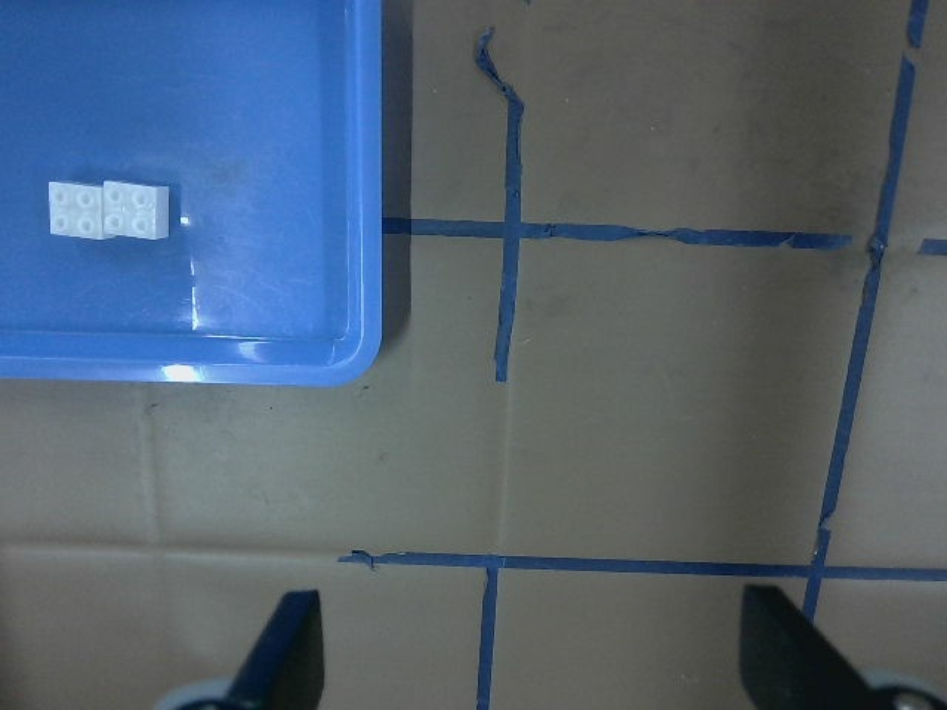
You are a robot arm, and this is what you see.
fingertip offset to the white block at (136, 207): left: 21.9cm, then up: 11.8cm, then forward: 27.1cm
